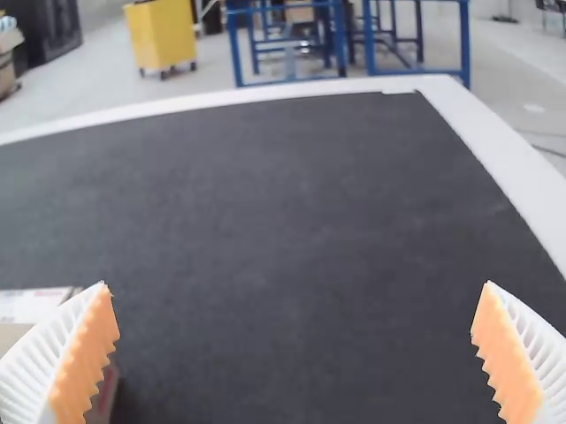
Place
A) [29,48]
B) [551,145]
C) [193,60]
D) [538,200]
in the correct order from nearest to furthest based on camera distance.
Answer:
[538,200], [551,145], [193,60], [29,48]

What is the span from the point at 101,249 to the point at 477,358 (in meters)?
0.410

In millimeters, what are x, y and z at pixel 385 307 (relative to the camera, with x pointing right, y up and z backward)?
(79, -71, -395)

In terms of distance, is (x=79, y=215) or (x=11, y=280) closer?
(x=11, y=280)

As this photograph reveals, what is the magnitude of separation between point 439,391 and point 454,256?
6.73 inches

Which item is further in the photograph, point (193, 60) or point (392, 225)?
point (193, 60)

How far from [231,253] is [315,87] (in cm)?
63.2

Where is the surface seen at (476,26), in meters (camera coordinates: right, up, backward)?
(2.835, 2.995, -6.331)

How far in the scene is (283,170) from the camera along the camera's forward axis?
2.137ft

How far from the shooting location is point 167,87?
4.365 meters

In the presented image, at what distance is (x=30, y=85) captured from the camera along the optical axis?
18.658ft

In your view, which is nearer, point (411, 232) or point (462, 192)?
point (411, 232)

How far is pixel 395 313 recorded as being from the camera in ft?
1.271

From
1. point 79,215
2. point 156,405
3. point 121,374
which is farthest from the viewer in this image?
point 79,215

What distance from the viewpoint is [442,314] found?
37.7 centimetres

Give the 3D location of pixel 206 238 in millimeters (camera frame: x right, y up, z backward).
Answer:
(-89, -18, -519)

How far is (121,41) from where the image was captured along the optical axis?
673.0cm

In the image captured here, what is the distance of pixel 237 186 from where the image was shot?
62.2cm

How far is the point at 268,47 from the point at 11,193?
489.4 centimetres

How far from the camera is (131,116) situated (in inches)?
39.27

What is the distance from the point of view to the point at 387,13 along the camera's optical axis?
221.76 inches

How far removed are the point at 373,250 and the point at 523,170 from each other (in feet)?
0.954

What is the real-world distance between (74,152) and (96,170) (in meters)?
0.151
